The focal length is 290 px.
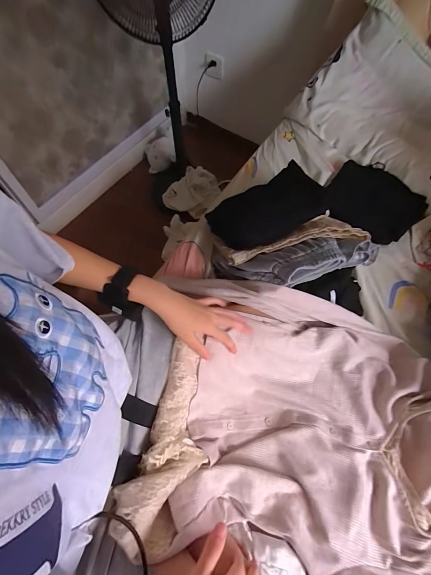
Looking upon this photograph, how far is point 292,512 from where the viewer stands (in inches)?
17.61

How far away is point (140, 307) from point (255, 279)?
8.80 inches

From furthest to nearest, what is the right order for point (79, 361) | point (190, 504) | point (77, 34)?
1. point (77, 34)
2. point (190, 504)
3. point (79, 361)

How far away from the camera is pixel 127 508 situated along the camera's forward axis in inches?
14.13

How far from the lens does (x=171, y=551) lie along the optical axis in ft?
1.191

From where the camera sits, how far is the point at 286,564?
0.415 metres

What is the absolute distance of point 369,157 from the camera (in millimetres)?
778

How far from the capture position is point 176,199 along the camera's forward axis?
122.0 centimetres

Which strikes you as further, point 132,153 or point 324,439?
point 132,153

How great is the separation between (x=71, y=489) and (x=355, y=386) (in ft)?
1.554

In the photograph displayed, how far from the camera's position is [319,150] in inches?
31.64

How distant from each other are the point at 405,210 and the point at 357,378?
47.3 cm

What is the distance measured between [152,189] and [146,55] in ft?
1.665

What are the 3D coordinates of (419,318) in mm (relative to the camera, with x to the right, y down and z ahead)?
(429, 65, 605)

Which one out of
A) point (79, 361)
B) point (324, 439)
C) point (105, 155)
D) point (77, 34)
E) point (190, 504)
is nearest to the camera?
point (79, 361)

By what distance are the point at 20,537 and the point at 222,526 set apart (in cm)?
25.6

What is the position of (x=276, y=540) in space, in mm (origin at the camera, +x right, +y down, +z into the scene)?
(92, 383, 435)

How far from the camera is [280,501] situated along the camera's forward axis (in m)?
0.458

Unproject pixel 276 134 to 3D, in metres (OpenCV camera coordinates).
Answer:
(0.180, -0.450, 0.845)

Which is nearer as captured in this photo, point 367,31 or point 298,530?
point 298,530

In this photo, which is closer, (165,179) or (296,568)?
(296,568)

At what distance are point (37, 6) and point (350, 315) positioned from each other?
3.874 feet

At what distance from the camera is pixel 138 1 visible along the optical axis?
0.643 m
